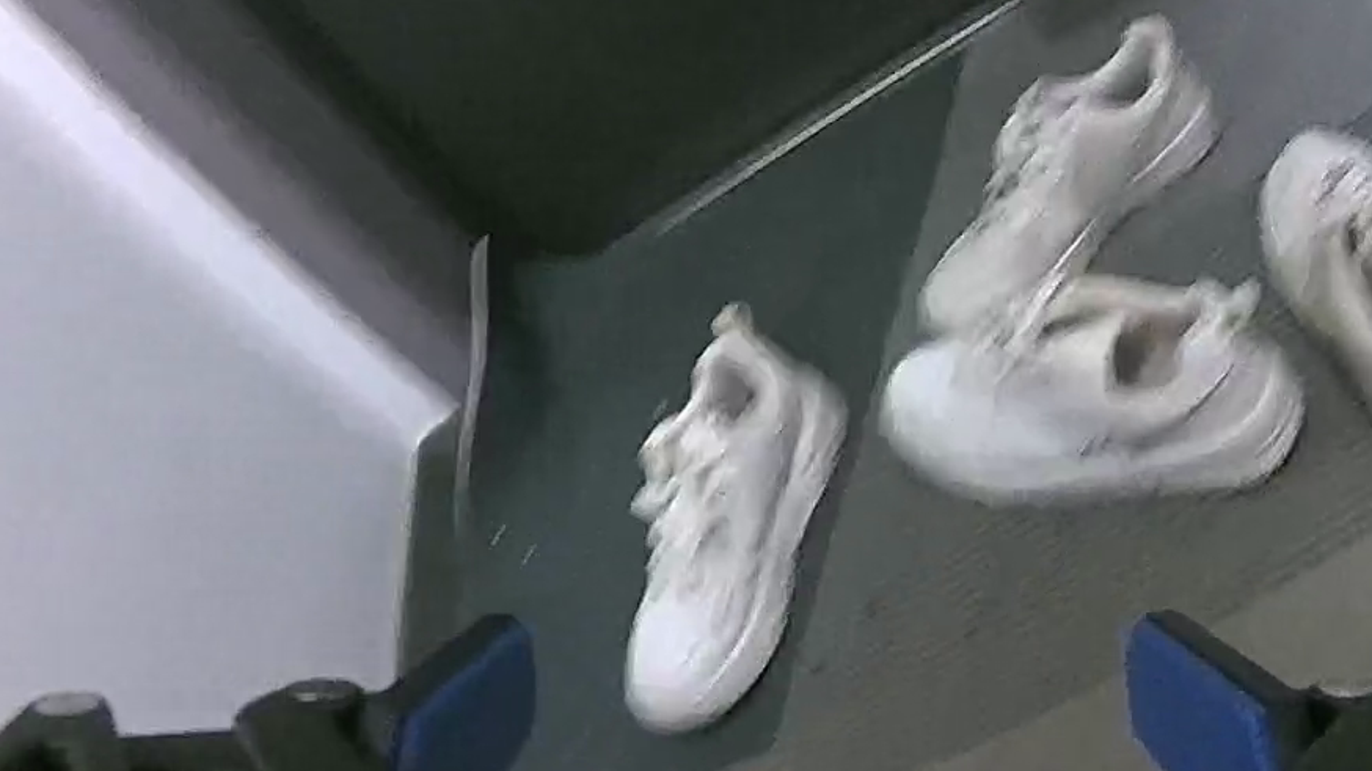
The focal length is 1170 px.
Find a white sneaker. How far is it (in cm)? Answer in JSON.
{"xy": [738, 462], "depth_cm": 77.2}
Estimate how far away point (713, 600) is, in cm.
74.9
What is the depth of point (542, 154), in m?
1.147
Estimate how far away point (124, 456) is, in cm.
75.0
